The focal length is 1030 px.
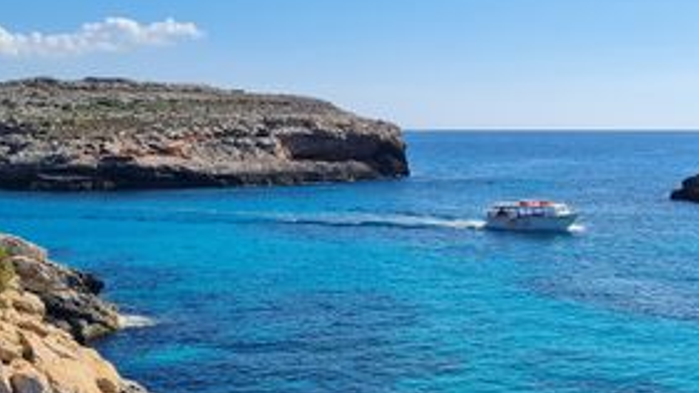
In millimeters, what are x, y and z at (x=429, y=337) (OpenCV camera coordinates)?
(3393, 5982, 43427)

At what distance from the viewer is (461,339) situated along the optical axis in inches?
1691

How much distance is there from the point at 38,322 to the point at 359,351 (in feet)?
80.7

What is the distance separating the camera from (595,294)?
5369cm

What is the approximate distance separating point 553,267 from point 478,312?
15774 mm

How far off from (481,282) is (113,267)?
21.9 m

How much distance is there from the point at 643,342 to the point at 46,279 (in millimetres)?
23746

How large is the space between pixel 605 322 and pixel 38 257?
25.0m

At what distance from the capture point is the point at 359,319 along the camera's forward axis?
154 ft

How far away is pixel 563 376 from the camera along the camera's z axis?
36487 mm

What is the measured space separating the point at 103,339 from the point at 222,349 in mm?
5293

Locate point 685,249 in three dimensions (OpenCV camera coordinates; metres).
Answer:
(23.16, 3.65, 69.61)

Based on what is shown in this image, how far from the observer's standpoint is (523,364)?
38469 mm

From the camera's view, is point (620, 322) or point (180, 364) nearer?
point (180, 364)

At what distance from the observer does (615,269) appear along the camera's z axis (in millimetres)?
61844

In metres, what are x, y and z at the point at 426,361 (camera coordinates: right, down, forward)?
(2.94, 6.30, 38.81)

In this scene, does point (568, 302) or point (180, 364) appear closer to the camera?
point (180, 364)

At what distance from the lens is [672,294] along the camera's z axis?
5296 cm

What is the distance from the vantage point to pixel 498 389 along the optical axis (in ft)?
115

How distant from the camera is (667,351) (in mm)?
40409
